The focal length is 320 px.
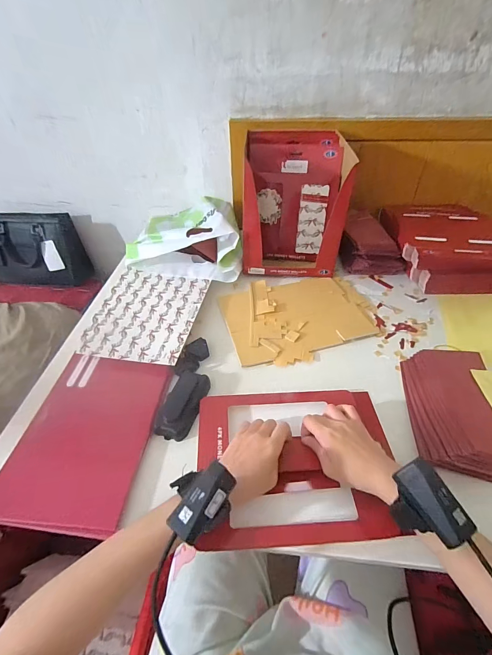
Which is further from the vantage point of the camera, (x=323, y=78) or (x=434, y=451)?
(x=323, y=78)

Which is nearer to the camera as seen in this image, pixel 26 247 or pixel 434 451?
pixel 434 451

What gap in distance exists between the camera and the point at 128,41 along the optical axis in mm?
659

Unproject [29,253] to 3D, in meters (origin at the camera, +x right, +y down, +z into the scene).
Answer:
(-0.619, -0.211, 0.909)

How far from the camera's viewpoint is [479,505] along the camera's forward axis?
40.8cm

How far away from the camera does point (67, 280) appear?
93.5 cm

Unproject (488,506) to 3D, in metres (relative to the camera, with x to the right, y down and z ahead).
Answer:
(0.308, 0.228, 0.404)

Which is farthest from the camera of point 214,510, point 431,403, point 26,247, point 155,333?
point 26,247

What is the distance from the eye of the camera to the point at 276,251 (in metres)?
0.753

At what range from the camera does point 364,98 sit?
2.274 feet

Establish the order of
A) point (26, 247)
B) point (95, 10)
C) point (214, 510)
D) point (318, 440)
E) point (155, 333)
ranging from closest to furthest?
point (214, 510) → point (318, 440) → point (155, 333) → point (95, 10) → point (26, 247)

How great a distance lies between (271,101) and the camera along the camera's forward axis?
0.716 meters

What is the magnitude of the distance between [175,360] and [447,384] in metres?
0.413

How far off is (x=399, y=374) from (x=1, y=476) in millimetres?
580

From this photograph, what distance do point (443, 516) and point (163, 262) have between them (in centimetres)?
64.2

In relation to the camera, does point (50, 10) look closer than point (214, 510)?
No

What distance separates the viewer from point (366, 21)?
616 millimetres

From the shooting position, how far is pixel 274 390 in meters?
0.511

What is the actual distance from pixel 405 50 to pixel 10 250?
1090 millimetres

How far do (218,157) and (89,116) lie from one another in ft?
1.058

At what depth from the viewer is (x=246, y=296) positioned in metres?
0.659

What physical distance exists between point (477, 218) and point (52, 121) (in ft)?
3.388

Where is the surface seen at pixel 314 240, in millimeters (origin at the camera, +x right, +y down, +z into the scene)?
(155, -199, 724)
